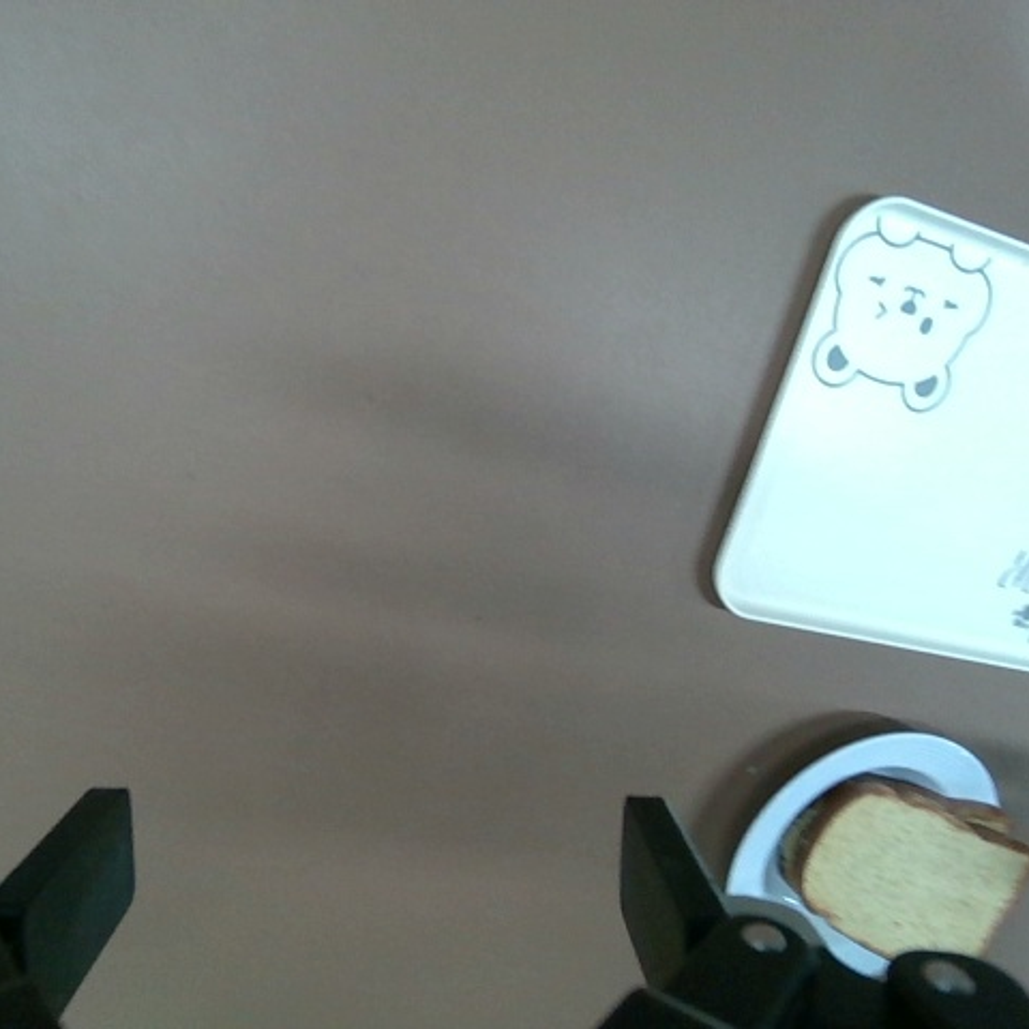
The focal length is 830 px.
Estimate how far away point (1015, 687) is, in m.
0.619
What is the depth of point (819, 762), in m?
0.558
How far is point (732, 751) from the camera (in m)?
0.580
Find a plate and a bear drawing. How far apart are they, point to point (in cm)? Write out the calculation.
Plate: at (922, 759), depth ≈ 57.8 cm
Bear drawing: at (912, 301), depth ≈ 50.2 cm
Difference across the image ≈ 30.6 cm
Depth difference = 57.8 − 50.2 = 7.6 cm
Straight-line distance = √(difference across the image² + depth difference²) = √(30.6² + 7.6²) = 31.5 cm
